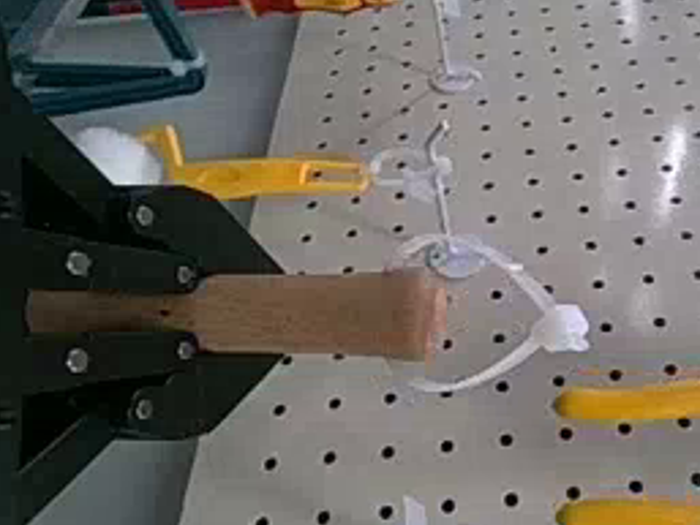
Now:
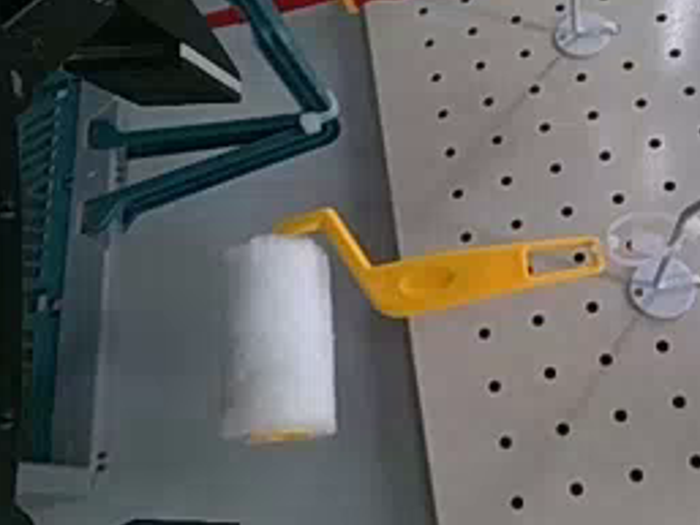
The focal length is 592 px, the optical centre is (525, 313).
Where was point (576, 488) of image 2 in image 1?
[335, 404]
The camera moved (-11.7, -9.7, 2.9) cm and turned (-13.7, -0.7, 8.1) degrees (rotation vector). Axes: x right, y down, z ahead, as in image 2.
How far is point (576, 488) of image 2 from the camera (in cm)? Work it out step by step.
Match in image 1: (335, 404)
Lens distortion: small
With the camera's turn undone = (335, 404) rotated by (13.7, 0.7, -8.1) degrees = (350, 287)
Disparity in x = 350 - 576 = -226 px
Pixels from centre = 350 - 525 = -175 px
Depth = (focal length * move right - pixels from centre * move ahead) / disparity = (592 * (-11.7) - (-175) * 2.9) / (-226) = (-6926.4 - (-507.5)) / (-226) = -6418.9 / (-226) = 28.4 cm
